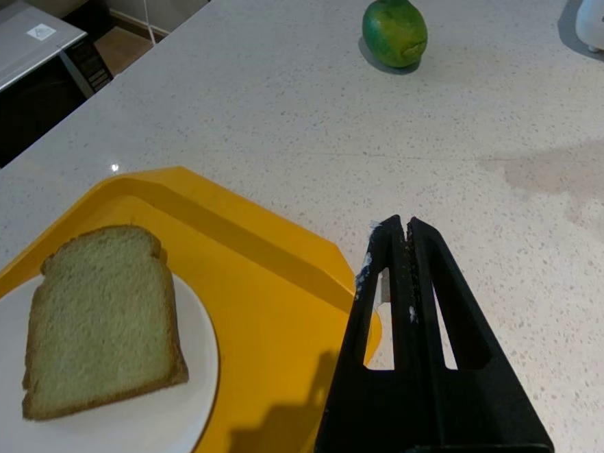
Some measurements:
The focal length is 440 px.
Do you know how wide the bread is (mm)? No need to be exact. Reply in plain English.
The real width of the bread is roughly 110 millimeters.
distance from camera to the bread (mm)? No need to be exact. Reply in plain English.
Seen from the camera, the bread lies at a depth of 329 millimeters.
